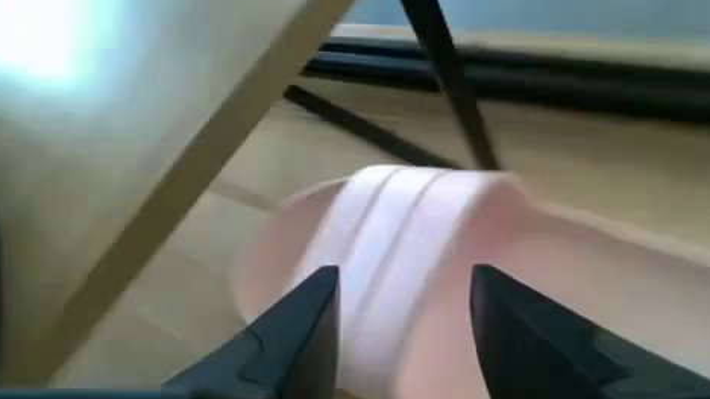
Q: From where this photo was taken, how far away is the spot at pixel (304, 147)? Give it in mm. No need to be exact. Just the number.
A: 308
Q: Not the pixel distance, the real one: how far is the spot at pixel (590, 392) from the spot at pixel (551, 279)? Give it in mm. No need to be exact. Just the number.
A: 156
Q: Tell me whether the spot at pixel (466, 122) is closer to the camera than the spot at pixel (551, 279). Write 1 for yes and 0 for no.
A: 1
Q: I need the actual distance from the spot at pixel (466, 122) to the spot at pixel (695, 181), not the on-screen one. Give it in mm. No need to be exact. Just the number.
A: 103
Q: Is distance camera to the spot at pixel (695, 181) smaller than 120 mm? Write 1 for yes and 0 for no.
A: 0
Q: Work out how far the spot at pixel (460, 149) is from the camera's viewpoint. Give it in mm. No need to be exact. Just the number.
A: 255
Q: Tell me the distance from the viewpoint to the spot at pixel (590, 392). Give it in mm. No need to be exact. Just the number.
A: 59
